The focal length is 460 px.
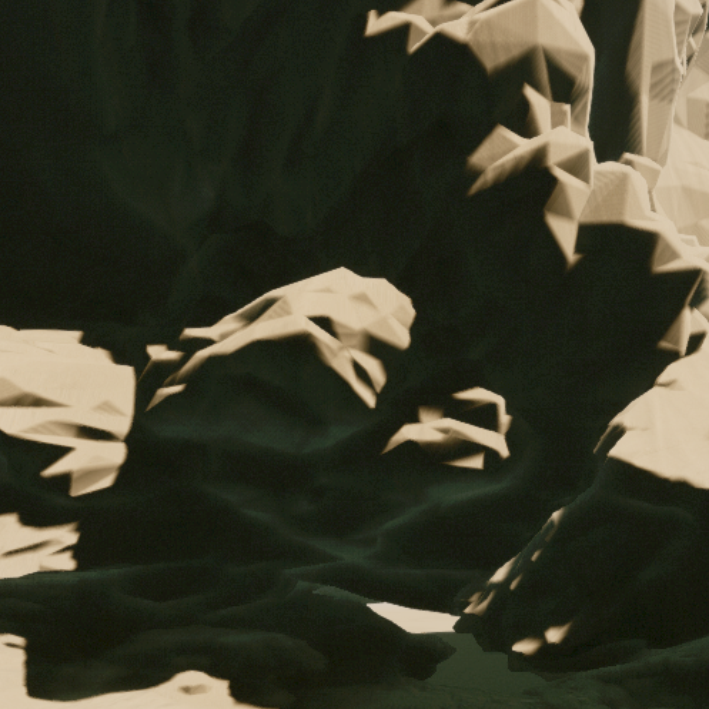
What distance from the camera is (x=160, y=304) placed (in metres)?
15.6

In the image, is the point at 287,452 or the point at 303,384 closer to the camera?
the point at 303,384

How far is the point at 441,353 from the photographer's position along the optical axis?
12020 millimetres

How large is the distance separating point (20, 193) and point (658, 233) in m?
19.6

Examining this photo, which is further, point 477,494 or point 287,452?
point 477,494

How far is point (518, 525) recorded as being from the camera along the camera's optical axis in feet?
44.8

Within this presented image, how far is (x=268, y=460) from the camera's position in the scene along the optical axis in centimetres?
1289

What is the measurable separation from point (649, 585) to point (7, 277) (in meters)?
19.4

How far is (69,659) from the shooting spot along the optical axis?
12283 millimetres

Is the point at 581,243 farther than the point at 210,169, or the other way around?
the point at 210,169

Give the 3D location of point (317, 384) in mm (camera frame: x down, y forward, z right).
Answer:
(748, 10918, -866)

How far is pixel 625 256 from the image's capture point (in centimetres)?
1148

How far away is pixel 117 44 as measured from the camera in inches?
620

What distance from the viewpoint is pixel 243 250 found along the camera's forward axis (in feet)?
44.6

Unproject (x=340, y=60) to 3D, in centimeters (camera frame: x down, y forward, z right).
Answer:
(-813, 1336, -36)

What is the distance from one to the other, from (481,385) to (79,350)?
35.7 ft

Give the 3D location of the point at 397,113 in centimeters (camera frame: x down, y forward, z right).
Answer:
(-664, 1313, 122)

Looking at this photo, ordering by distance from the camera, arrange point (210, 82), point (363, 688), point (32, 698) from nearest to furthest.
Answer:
point (32, 698) < point (363, 688) < point (210, 82)

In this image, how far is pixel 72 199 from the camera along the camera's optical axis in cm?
1686

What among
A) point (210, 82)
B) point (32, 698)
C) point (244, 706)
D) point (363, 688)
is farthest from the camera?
point (210, 82)

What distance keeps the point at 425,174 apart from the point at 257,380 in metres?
7.00

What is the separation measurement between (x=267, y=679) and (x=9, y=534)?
766cm

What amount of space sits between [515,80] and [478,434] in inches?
361
